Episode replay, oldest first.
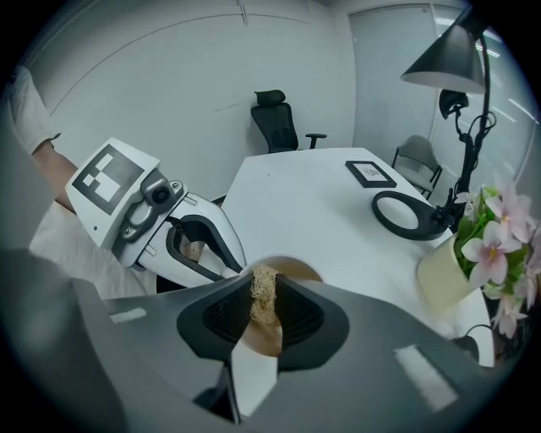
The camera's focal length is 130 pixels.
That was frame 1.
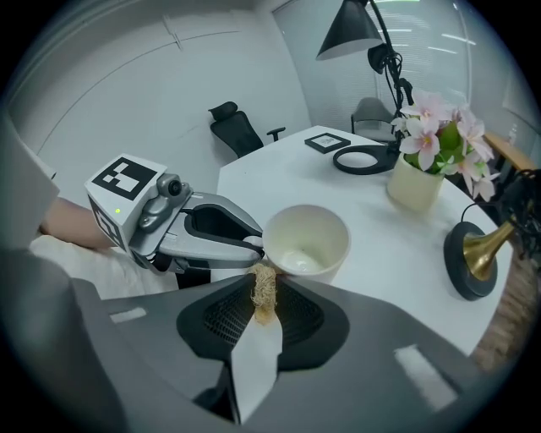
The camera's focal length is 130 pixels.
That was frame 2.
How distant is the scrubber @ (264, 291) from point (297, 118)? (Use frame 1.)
Approximately 1.80 metres.
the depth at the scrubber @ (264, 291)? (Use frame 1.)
Approximately 0.10 metres.
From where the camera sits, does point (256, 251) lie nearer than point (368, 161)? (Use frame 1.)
Yes.
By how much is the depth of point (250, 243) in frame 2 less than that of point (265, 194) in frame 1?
0.22 metres.
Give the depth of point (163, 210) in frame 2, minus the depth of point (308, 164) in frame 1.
-0.33 metres.
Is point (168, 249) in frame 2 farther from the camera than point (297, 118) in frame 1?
No.
